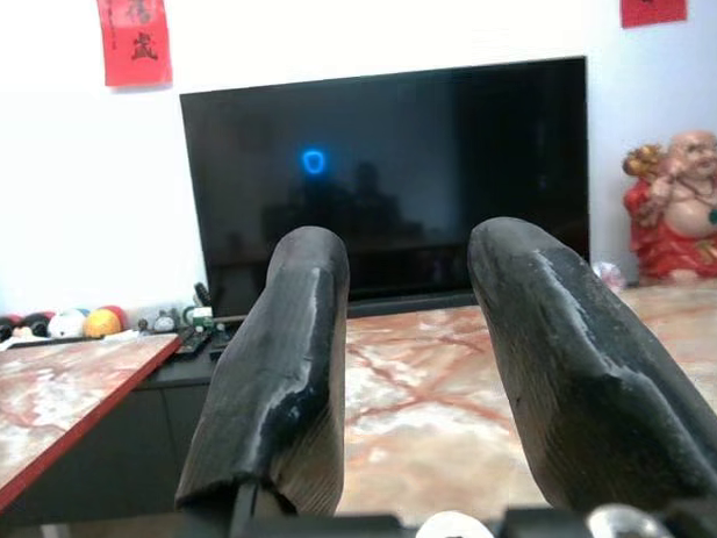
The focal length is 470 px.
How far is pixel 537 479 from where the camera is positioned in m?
0.079

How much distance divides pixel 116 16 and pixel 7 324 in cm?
97.3

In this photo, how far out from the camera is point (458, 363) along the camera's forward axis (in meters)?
0.633

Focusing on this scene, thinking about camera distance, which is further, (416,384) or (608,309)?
(416,384)

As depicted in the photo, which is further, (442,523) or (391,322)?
(391,322)

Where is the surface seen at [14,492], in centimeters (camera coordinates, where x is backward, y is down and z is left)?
(-44.6, 21.1, 32.6)

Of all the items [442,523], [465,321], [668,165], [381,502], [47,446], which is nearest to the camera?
[442,523]

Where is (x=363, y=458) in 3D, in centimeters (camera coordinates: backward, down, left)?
(-43.8, 17.6, -0.4)

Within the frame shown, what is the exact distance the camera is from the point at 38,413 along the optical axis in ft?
1.926

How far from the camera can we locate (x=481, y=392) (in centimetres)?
54.3

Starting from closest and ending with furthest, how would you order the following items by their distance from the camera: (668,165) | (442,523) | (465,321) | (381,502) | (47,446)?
(442,523)
(381,502)
(47,446)
(465,321)
(668,165)

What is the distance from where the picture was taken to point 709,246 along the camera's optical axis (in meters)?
1.265

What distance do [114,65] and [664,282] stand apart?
168.9 cm

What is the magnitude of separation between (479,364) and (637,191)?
970 mm

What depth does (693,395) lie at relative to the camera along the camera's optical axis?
6.5cm

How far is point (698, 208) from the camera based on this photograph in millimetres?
1234

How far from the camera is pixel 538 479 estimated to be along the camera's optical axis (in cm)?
7.8

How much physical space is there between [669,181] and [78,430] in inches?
55.79

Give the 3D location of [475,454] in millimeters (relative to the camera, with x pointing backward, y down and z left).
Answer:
(-425, 169, -107)

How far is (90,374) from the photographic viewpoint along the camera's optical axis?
70.8 centimetres

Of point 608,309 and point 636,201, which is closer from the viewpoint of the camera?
point 608,309

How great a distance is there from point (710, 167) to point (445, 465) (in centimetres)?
128.7

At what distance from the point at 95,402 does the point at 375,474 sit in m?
0.400
